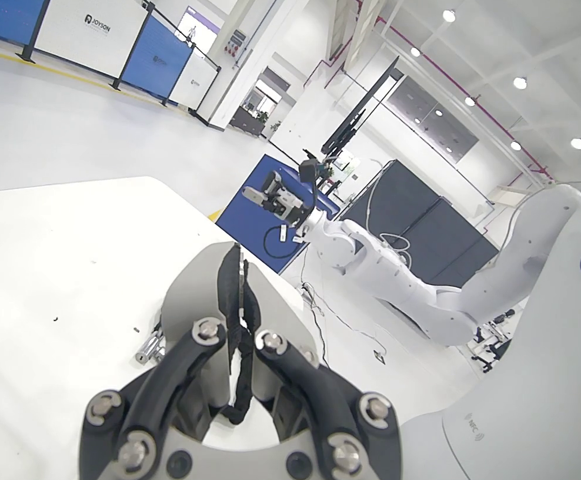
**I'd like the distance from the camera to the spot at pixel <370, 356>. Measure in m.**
Somewhere near 2.54 m.

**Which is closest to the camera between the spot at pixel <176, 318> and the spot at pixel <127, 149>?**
Pretty sure it's the spot at pixel <176, 318>.

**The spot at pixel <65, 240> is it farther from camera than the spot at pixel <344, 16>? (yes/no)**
no

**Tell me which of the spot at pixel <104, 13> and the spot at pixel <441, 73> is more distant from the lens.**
Farther: the spot at pixel <441, 73>

